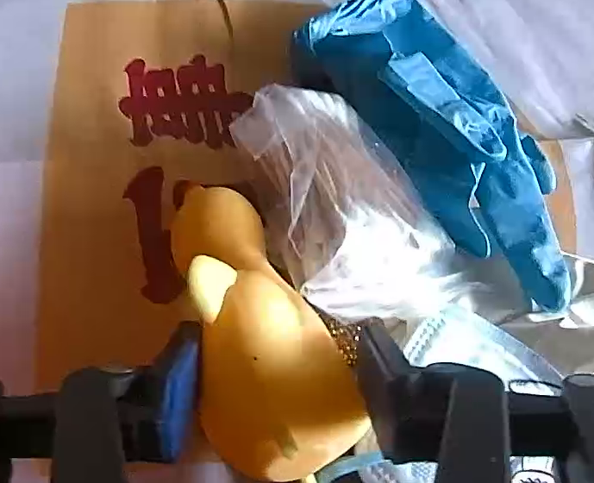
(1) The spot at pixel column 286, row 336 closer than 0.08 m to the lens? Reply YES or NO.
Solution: NO
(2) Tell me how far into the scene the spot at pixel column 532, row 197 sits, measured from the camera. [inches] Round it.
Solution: 9 in
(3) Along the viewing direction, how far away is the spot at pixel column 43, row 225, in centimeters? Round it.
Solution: 21 cm
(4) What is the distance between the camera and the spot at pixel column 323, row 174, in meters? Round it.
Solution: 0.19 m
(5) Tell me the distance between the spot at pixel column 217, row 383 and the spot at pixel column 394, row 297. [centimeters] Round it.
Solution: 7 cm
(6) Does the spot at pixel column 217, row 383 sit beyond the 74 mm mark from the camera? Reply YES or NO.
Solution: YES
